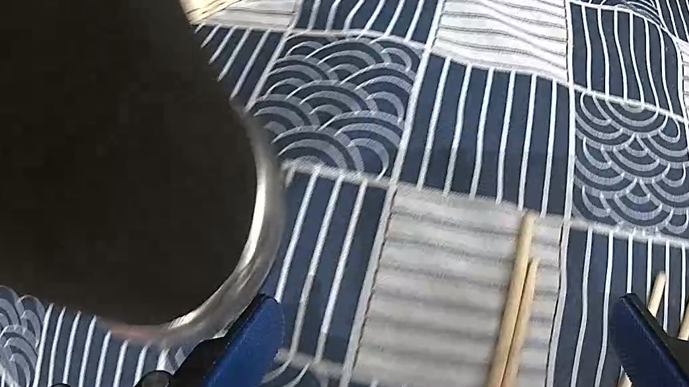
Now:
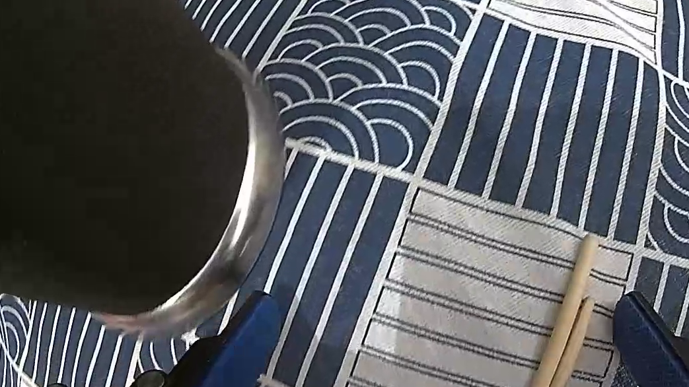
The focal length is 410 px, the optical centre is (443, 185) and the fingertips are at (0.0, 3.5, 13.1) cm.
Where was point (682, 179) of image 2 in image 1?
[593, 167]
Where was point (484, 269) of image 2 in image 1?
[452, 246]
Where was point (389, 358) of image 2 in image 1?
[388, 324]
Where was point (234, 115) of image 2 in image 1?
[243, 160]
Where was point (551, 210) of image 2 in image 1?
[496, 197]
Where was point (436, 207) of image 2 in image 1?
[410, 203]
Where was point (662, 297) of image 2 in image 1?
[591, 256]
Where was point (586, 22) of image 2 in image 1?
[510, 54]
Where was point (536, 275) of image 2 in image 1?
[491, 247]
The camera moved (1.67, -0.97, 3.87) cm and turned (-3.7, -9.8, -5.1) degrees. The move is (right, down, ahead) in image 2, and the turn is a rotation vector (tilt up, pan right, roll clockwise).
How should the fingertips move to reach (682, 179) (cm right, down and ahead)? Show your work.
In image 1: (593, 167)
Lens distortion: large, but it has little effect on this depth
With the camera's turn undone = (593, 167) rotated by (3.7, 9.8, 5.1) degrees = (682, 156)
Shift in y = 156 - 179 = -23 px
Pixels from centre = 156 - 185 = -29 px
Depth = (focal length * move down - pixels from centre * move ahead) / shift = (410 * (-0.97) - (-29) * 3.87) / (-23) = (-397.7 - (-112.23)) / (-23) = -285.47 / (-23) = 12.4 cm
Right of the camera ~ 8.2 cm
Down from the camera ~ -0.2 cm
Offset = (right, down, depth) - fingertips = (8.2, -0.2, 12.4) - (0.0, 3.5, 13.1) = (8.2, -3.7, -0.7) cm
Between the fingers? no
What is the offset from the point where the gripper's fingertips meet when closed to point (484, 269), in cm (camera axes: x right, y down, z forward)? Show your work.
In image 1: (452, 246)
Lens distortion: small
With the camera's turn undone = (452, 246) rotated by (3.7, 9.8, 5.1) degrees = (518, 224)
Shift in y = 224 - 269 = -45 px
Pixels from centre = 224 - 185 = 39 px
Depth = (focal length * move down - pixels from centre * move ahead) / shift = (410 * (-0.97) - 39 * 3.87) / (-45) = (-397.7 - 150.93) / (-45) = -548.63 / (-45) = 12.2 cm
Right of the camera = (x - centre x) * depth / focal length = (484 - 443) * 12.2 / 410 = 1.2 cm
Down from the camera = (y - centre y) * depth / focal length = (269 - 185) * 12.2 / 410 = 2.5 cm
Offset = (right, down, depth) - fingertips = (1.2, 2.5, 12.2) - (0.0, 3.5, 13.1) = (1.2, -1.0, -0.9) cm
Between the fingers? maybe
